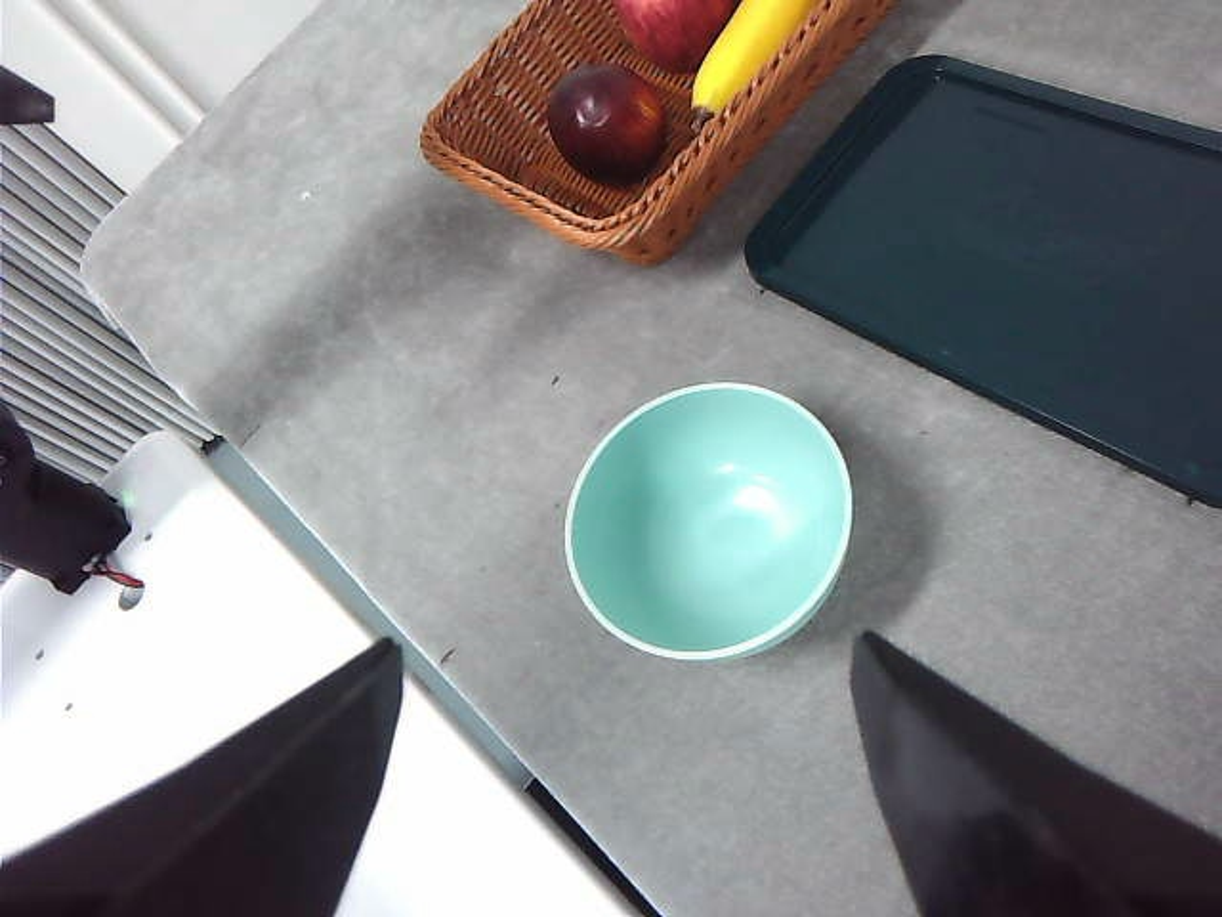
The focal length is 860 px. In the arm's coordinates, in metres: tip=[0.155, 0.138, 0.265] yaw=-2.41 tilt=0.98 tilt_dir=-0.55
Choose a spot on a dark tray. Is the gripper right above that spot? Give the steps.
Dark tray: at (1012, 230)
Going straight down, the gripper lands at: (881, 862)
Gap right in the image ~ 0.100 m
Gap up in the image ~ 0.269 m
Image right, in the arm's axes = (cos(yaw), sin(yaw)) = (cos(-2.41), sin(-2.41)) = (-0.744, -0.668)
Image up, in the arm's axes = (-sin(yaw), cos(yaw)) = (0.668, -0.744)
Move = gap right * image right + gap up * image up = 0.100 * (-0.744, -0.668) + 0.269 * (0.668, -0.744) = (0.105, -0.267) m
Goal = tip + move = (0.155, 0.138) + (0.105, -0.267) = (0.260, -0.129) m
Distance to move = sqrt(0.105**2 + (-0.267)**2) = 0.287 m
Lined up (within 0.02 m)? 0.287 >= 0.02, so no
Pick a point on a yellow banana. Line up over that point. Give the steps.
Yellow banana: at (749, 39)
Going straight down, the gripper lands at: (881, 862)
Gap right in the image ~ -0.003 m
Gap up in the image ~ 0.391 m
Image right, in the arm's axes = (cos(yaw), sin(yaw)) = (cos(-2.41), sin(-2.41)) = (-0.744, -0.668)
Image up, in the arm's axes = (-sin(yaw), cos(yaw)) = (0.668, -0.744)
Move = gap right * image right + gap up * image up = -0.003 * (-0.744, -0.668) + 0.391 * (0.668, -0.744) = (0.263, -0.289) m
Goal = tip + move = (0.155, 0.138) + (0.263, -0.289) = (0.418, -0.151) m
Distance to move = sqrt(0.263**2 + (-0.289)**2) = 0.391 m
Lined up before moving (within 0.02 m)? 0.391 >= 0.02, so no
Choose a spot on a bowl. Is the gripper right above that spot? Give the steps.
Bowl: at (711, 507)
Going straight down, the gripper lands at: (881, 862)
Gap right in the image ~ -0.054 m
Gap up in the image ~ 0.151 m
Image right, in the arm's axes = (cos(yaw), sin(yaw)) = (cos(-2.41), sin(-2.41)) = (-0.744, -0.668)
Image up, in the arm's axes = (-sin(yaw), cos(yaw)) = (0.668, -0.744)
Move = gap right * image right + gap up * image up = -0.054 * (-0.744, -0.668) + 0.151 * (0.668, -0.744) = (0.141, -0.076) m
Goal = tip + move = (0.155, 0.138) + (0.141, -0.076) = (0.296, 0.062) m
Distance to move = sqrt(0.141**2 + (-0.076)**2) = 0.160 m
Lined up (within 0.02 m)? 0.160 >= 0.02, so no
